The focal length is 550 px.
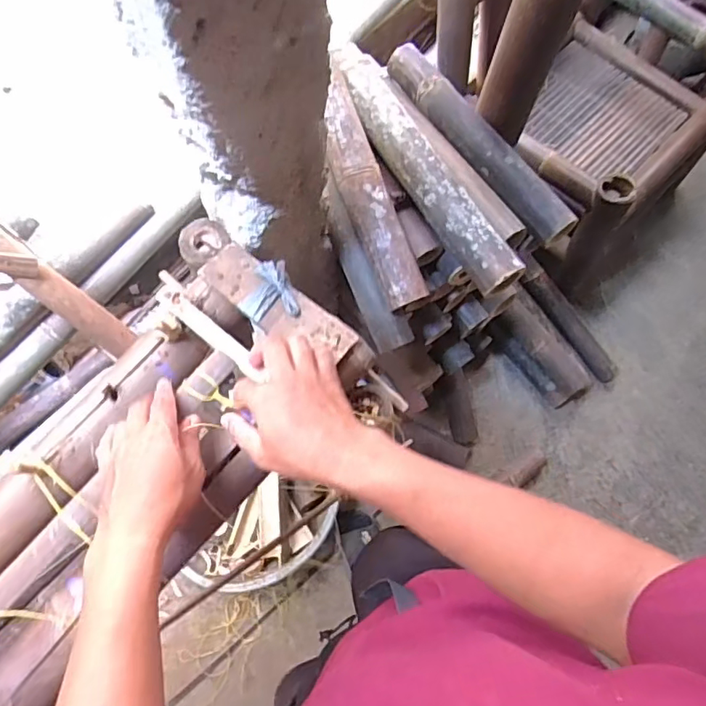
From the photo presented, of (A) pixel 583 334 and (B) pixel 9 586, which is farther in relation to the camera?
(A) pixel 583 334

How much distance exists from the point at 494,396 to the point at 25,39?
139.1 centimetres

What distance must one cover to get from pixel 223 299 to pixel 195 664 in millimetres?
1159

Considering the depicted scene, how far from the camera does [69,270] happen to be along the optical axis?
1040 mm

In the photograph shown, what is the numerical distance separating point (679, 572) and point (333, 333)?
34.6cm

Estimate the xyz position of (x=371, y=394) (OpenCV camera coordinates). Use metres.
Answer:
(0.020, 0.044, 0.591)

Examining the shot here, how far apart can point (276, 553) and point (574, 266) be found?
1.033 metres

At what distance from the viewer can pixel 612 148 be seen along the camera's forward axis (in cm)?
141.4

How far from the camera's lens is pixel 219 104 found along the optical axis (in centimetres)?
53.6

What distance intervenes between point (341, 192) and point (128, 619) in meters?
0.732

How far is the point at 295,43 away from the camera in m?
0.548

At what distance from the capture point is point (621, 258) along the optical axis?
162.1 cm

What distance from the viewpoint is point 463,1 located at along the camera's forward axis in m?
1.072

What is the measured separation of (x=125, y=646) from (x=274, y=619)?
111.0 cm

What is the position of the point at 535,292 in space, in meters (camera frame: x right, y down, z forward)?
(0.499, -0.166, 1.494)

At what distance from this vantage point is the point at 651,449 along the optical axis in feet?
5.050

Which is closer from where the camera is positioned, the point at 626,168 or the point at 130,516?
the point at 130,516

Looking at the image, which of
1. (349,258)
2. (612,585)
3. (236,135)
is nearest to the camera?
(612,585)

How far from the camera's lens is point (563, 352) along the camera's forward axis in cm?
148.7

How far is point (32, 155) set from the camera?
1214mm

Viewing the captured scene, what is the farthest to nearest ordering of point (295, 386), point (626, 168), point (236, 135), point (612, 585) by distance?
point (626, 168) → point (236, 135) → point (295, 386) → point (612, 585)

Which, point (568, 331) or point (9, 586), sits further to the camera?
point (568, 331)

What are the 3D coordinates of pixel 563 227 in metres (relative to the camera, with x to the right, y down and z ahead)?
(0.335, -0.200, 0.873)
